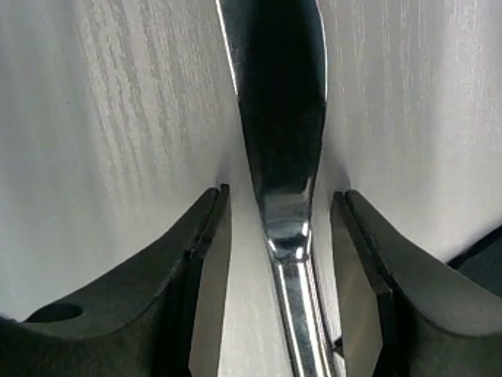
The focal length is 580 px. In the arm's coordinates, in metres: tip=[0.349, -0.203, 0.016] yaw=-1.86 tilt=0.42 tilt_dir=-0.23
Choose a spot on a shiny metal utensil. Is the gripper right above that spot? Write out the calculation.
Shiny metal utensil: at (270, 18)
Going straight down, the gripper lands at: (280, 209)
Error right in the image ≈ -0.002 m
Error up in the image ≈ 0.051 m
Image right, in the arm's axes = (cos(yaw), sin(yaw)) = (cos(-1.86), sin(-1.86)) = (-0.285, -0.958)
Image up, in the arm's axes = (-sin(yaw), cos(yaw)) = (0.958, -0.285)
Move = error right × image right + error up × image up = -0.002 × (-0.285, -0.958) + 0.051 × (0.958, -0.285) = (0.049, -0.013) m
Target = tip + move = (0.349, -0.203) + (0.049, -0.013) = (0.398, -0.216) m
Length of the move = √(0.049² + (-0.013)²) = 0.051 m
Lined up (within 0.02 m)? 0.051 ≥ 0.02, so no
